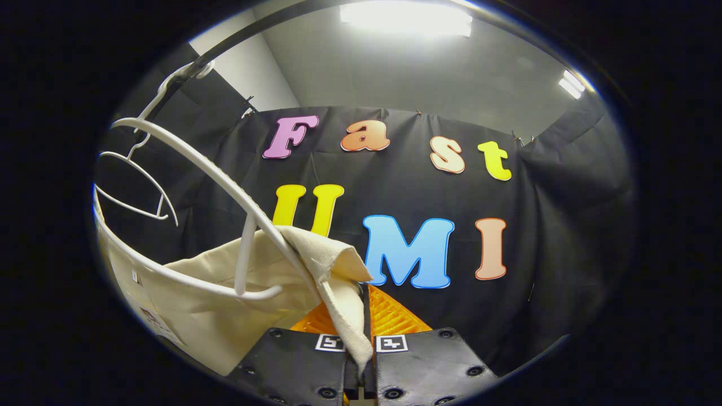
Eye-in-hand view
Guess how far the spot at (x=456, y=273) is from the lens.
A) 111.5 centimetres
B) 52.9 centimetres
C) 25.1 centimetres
B)

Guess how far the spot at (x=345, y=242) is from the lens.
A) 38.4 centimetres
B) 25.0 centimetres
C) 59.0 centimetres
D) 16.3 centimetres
C)

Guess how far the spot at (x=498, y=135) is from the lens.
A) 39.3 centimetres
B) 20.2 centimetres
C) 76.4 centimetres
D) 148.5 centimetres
C)

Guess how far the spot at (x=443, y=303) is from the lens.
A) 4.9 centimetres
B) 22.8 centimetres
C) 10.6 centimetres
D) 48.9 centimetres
D)

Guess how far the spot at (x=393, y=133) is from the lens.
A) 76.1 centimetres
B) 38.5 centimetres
A)

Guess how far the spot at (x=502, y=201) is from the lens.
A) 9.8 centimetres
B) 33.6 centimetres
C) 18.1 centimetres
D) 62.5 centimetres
D)

